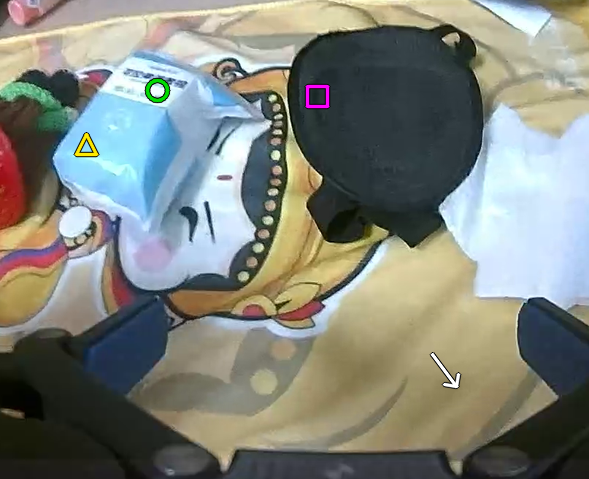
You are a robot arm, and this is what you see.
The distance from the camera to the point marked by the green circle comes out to 29.0 centimetres.
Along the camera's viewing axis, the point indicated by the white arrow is 22.4 centimetres out.
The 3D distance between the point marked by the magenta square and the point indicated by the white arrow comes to 16.8 centimetres.
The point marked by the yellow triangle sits 27.5 centimetres from the camera.
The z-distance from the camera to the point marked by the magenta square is 29.2 centimetres.
